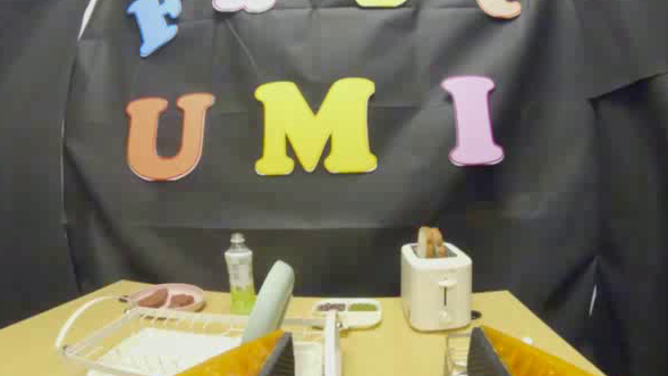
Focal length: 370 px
How far does the surface at x=145, y=108 sit from the cream toaster seen at x=436, y=286?
=> ~1045 millimeters
How far away does the small white tray seen at x=347, y=310 sit from the point where this was shot?
=> ~765 millimeters
In this picture, how far from the camera is the surface at x=470, y=27?
=> ~983 millimeters
Next, the distance between the green-and-white bottle seen at x=238, y=273 and the pink dish seen at x=166, y=298.
=> ~245 millimeters
dist the small white tray seen at x=347, y=310 to the surface at x=498, y=252?
=> ~482 millimeters
Let me check the distance from the surface at x=187, y=281 to the surface at x=630, y=116.
=> ~1378 millimeters
Give me the range from the camera to the green-and-white bottle seen at x=238, y=273.
=> ~752 millimeters
